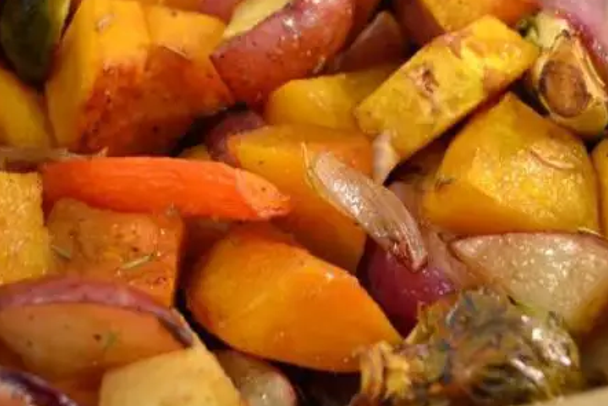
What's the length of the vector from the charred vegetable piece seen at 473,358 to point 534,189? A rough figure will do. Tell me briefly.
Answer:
The distance is about 5 cm.
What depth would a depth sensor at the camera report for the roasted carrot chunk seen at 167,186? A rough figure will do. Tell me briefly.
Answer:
I'd say 32 cm.
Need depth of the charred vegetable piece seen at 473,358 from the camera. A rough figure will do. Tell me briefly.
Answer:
About 29 cm from the camera.
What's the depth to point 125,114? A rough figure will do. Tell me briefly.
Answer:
It's roughly 35 cm from the lens.
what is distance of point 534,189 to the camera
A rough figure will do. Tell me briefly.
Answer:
Approximately 33 cm.
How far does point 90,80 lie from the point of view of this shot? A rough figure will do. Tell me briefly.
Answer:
That's 34 cm.
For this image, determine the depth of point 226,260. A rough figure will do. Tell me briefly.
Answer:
Maybe 32 cm.
